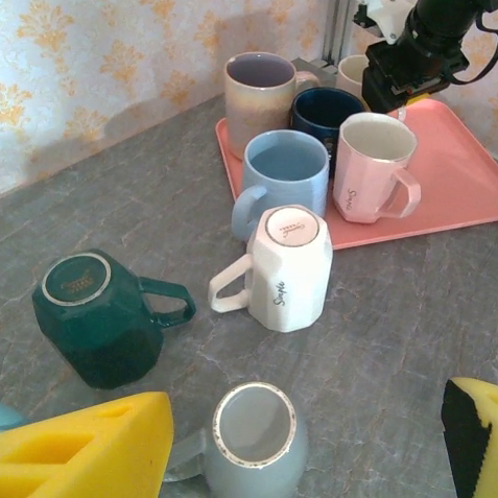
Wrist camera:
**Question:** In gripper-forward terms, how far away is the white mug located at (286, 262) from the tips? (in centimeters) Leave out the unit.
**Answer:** 22.8

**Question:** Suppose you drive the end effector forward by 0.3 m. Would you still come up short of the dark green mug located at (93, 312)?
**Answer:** no

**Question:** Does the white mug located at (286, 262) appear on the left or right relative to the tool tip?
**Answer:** left

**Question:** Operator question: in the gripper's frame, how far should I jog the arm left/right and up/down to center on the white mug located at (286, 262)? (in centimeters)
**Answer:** 1.6 left, 8.4 down

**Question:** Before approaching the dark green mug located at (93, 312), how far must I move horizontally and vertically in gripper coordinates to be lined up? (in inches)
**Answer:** 5.9 left, 3.7 down

